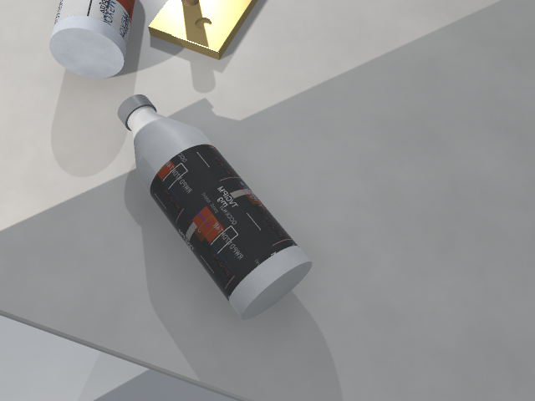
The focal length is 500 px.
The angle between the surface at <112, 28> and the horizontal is 54°.
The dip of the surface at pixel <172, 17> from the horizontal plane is 0°.
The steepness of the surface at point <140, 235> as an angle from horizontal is 0°.
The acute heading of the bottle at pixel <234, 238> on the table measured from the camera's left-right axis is 53°.
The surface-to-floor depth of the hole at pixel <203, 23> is 0.3 cm.
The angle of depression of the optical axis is 64°.
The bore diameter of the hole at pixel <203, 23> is 1.6 cm.
